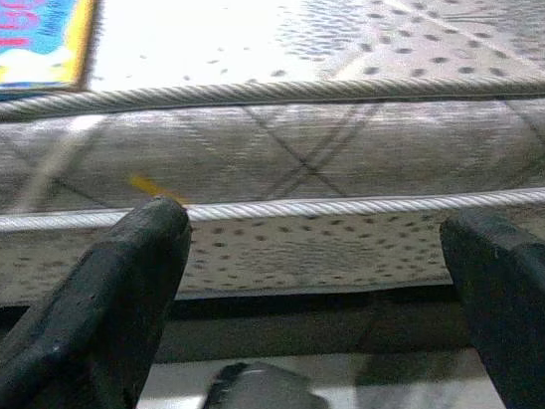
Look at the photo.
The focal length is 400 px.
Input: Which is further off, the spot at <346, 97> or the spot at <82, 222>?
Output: the spot at <82, 222>
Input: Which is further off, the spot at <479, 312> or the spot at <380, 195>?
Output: the spot at <380, 195>
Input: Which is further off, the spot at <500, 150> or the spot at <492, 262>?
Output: the spot at <500, 150>
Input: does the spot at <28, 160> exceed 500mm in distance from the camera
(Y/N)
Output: N
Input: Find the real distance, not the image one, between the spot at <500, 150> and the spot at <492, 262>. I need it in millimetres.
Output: 182mm
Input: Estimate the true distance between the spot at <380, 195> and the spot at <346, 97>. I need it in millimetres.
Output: 65mm
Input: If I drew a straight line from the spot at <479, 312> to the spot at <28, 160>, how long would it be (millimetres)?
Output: 240mm
